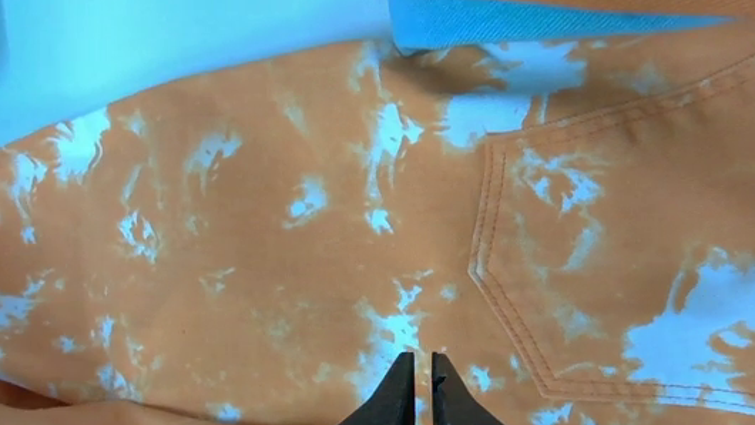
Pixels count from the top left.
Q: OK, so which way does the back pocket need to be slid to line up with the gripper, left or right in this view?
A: Left
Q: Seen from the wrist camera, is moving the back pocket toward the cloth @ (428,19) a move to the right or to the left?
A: Left
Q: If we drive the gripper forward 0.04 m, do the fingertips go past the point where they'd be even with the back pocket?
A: No
